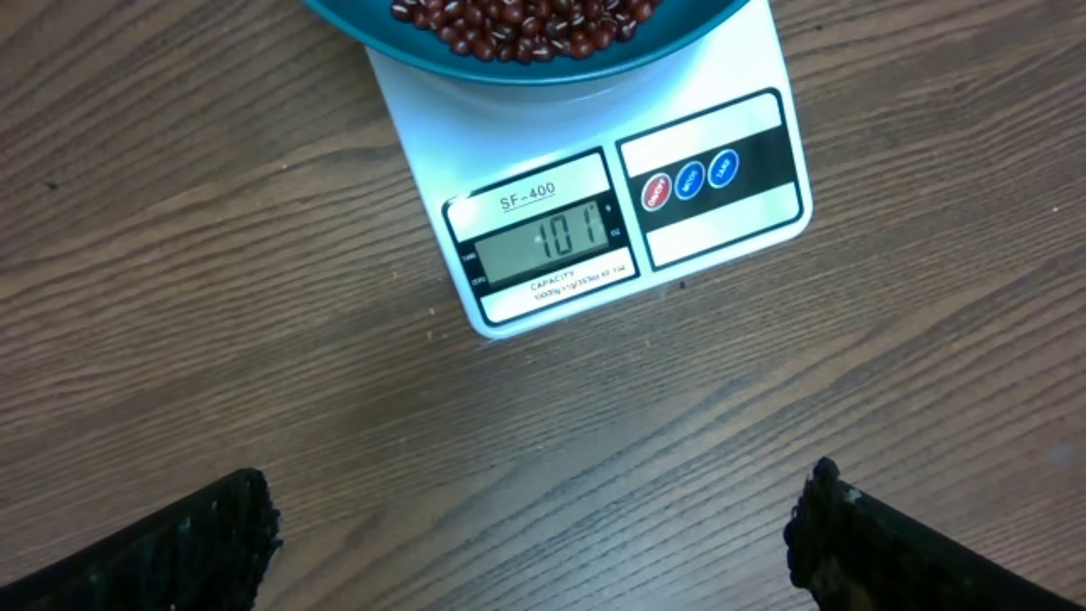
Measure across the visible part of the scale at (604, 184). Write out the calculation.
Real size ≈ 15.3 cm
Edges: (422, 198), (791, 98)
Size in pixels = √((791 - 422)² + (198 - 98)²) = 382 px
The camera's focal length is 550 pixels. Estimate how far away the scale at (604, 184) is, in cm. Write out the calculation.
Distance from the camera = focal length · real size / size in pixels = 550 · 15.3 / 382 = 22.0 cm
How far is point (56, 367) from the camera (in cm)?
24.5
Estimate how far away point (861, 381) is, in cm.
26.0
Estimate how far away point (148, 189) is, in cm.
23.4
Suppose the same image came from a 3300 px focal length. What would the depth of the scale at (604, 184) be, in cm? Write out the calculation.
Distance from the camera = focal length · real size / size in pixels = 3300 · 15.3 / 382 = 132.2 cm
